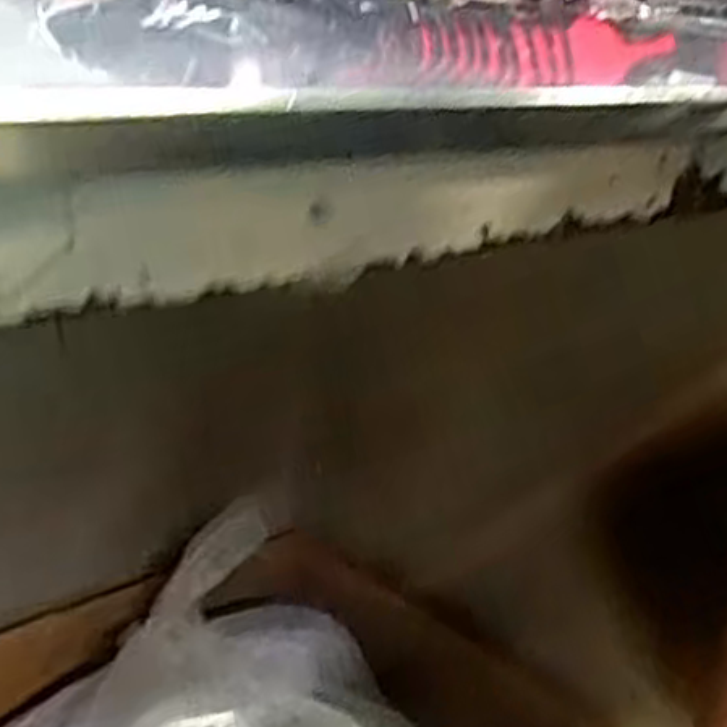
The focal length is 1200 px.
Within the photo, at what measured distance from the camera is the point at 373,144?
0.752ft

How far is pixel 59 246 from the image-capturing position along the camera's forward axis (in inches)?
7.67

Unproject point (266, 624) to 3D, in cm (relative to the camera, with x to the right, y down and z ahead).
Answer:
(-6.4, 17.3, 81.6)

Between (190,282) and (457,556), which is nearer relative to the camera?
(190,282)

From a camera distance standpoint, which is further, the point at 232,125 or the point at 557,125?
the point at 557,125

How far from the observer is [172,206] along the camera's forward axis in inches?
8.35

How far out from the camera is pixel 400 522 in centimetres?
90.1

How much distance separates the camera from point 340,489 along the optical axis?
91.6cm

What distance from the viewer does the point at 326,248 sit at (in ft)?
0.78

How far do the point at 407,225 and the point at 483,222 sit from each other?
2.6 centimetres

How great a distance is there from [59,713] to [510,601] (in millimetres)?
303

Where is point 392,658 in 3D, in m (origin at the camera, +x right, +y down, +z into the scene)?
(0.023, 0.221, 0.922)

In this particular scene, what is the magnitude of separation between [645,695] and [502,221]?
0.56 m

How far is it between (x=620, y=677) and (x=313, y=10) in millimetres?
484

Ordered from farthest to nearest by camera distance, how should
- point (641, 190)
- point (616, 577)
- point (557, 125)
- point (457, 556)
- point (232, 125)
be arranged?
point (457, 556), point (616, 577), point (641, 190), point (557, 125), point (232, 125)

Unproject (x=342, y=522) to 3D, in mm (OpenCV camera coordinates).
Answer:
(-15, 120, 924)

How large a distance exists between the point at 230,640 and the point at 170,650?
39 millimetres

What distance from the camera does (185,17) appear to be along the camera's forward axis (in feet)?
2.46

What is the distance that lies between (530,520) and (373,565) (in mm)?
163

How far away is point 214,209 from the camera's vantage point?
0.22 m

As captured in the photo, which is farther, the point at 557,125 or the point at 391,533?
the point at 391,533

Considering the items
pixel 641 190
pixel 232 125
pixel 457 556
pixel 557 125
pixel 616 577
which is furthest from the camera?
pixel 457 556

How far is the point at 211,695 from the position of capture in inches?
29.11
